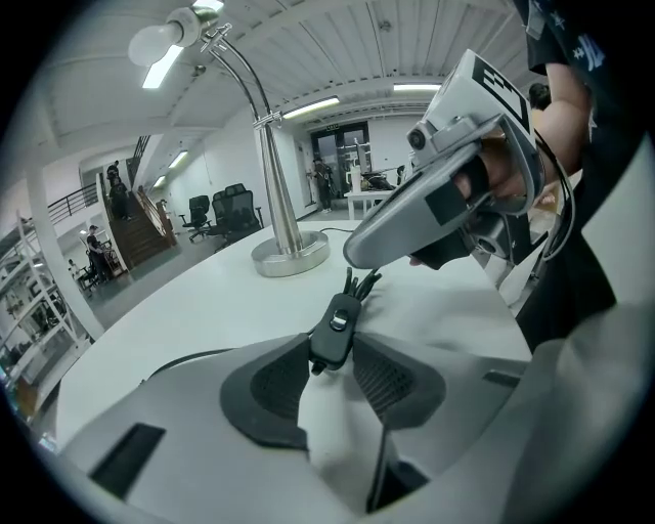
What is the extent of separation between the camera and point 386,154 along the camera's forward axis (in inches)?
152.45

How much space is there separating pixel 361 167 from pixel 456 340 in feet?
6.249

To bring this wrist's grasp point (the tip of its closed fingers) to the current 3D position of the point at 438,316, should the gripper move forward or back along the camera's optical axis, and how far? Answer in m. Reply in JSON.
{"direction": "forward", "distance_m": 0.028}

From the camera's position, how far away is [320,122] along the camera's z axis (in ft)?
11.677

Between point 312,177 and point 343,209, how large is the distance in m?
1.444

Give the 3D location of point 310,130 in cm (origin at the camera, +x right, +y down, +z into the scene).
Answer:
(-59.3, -399.0, 391.9)

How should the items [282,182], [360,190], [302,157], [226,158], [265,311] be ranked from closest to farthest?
[265,311] < [282,182] < [360,190] < [226,158] < [302,157]

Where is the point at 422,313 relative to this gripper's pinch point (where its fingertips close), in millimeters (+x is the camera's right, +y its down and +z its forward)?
(91, 4, 37)

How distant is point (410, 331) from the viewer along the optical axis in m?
0.131

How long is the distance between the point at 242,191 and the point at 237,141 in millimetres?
1544

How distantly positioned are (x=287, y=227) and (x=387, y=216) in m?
0.207

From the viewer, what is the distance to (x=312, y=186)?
15.477ft

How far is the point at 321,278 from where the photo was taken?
22.8cm

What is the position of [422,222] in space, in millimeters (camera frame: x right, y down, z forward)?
(54, -22, 82)

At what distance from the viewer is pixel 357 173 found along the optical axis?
149.8 centimetres

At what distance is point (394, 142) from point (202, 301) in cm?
528.7

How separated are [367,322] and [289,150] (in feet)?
14.611

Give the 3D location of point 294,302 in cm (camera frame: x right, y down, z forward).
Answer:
(-4.5, 5.4, 18.9)

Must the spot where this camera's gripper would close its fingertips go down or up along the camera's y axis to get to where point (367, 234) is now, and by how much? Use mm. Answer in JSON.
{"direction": "up", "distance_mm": 69}

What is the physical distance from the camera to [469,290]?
160 millimetres

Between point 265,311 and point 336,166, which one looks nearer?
point 265,311

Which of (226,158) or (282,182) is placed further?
(226,158)

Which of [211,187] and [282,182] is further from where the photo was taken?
[211,187]

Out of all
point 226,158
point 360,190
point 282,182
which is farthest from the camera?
point 226,158

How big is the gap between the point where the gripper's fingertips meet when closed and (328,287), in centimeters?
10.2

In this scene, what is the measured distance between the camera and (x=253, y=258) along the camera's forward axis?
25.5cm

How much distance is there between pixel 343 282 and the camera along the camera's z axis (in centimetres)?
21.4
